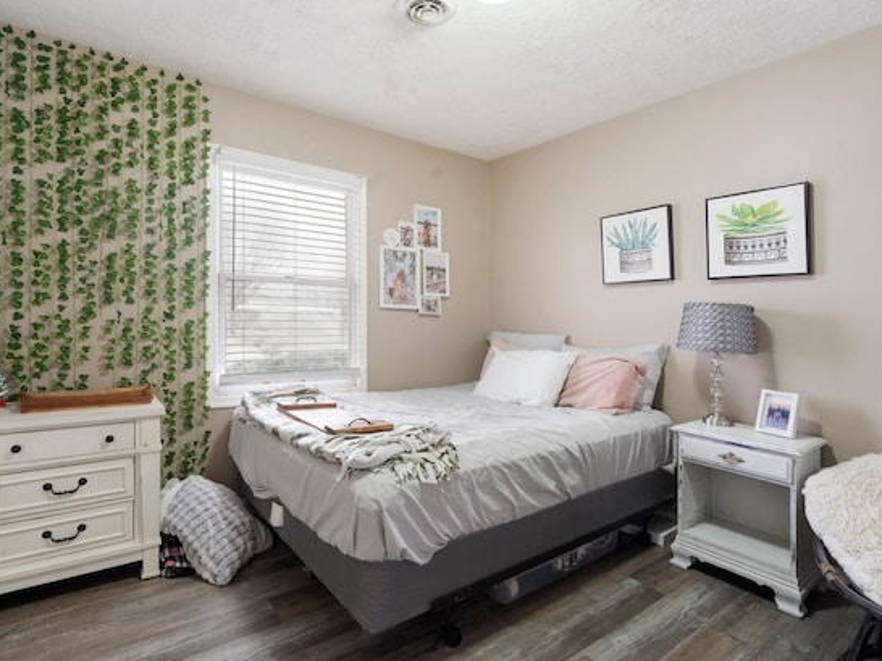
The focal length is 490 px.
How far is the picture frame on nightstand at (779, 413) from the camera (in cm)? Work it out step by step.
Edge pixels: (781, 391), (775, 435)
True size ≈ 21.1 cm
Apparent size = sqrt((781 - 775)^2 + (435 - 391)^2) = 44 px
Depth = focal length * true size / apparent size = 490 * 21.1 / 44 = 235.0 cm
